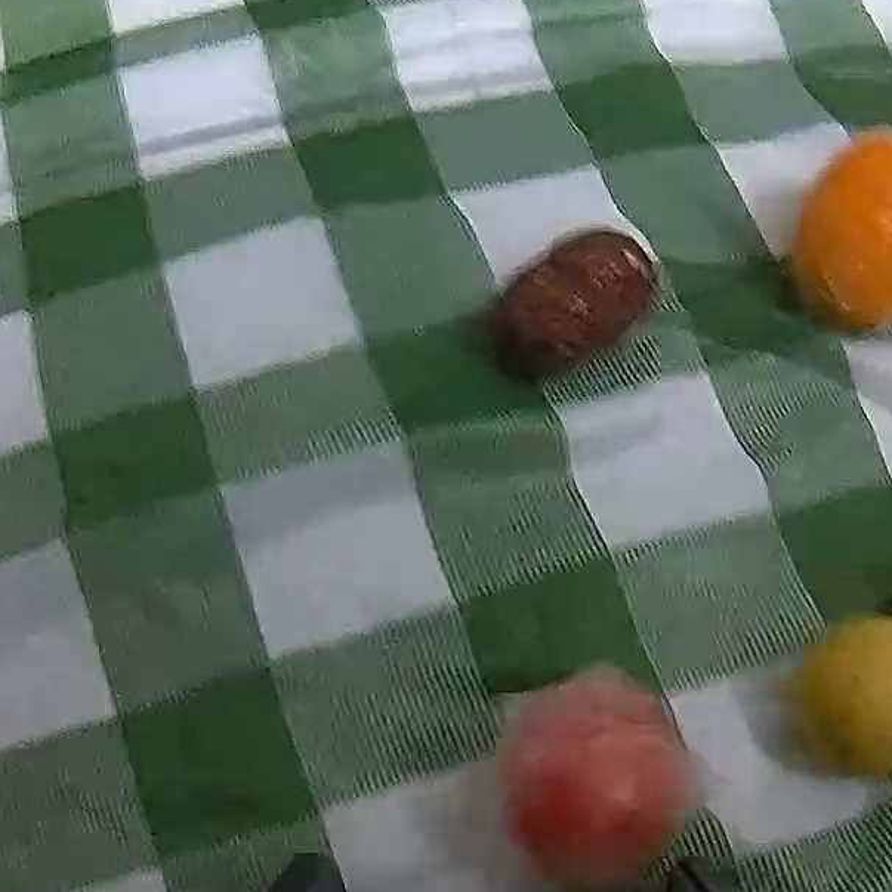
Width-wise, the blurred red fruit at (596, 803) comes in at 3.0 cm.
